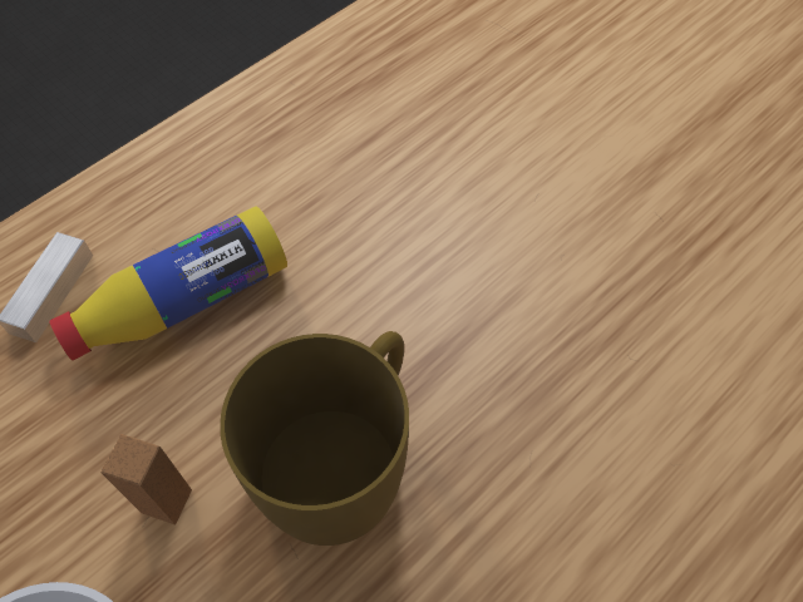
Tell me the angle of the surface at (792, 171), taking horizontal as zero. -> around 0 degrees
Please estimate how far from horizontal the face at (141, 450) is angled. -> around 0 degrees
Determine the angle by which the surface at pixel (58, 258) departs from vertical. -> around 90 degrees
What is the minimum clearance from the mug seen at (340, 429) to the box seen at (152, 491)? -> around 36 mm
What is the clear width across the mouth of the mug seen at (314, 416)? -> around 94 mm
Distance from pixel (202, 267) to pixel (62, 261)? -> around 110 mm
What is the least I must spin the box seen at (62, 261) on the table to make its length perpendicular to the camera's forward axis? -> around 71 degrees
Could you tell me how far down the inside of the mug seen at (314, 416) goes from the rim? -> around 90 mm
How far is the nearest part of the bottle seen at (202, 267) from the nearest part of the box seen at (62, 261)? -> around 18 mm
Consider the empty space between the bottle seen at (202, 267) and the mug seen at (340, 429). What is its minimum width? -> around 95 mm
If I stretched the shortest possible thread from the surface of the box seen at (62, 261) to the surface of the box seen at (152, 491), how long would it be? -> around 137 mm
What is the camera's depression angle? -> around 59 degrees
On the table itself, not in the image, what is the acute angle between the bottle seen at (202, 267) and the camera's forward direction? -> around 58 degrees
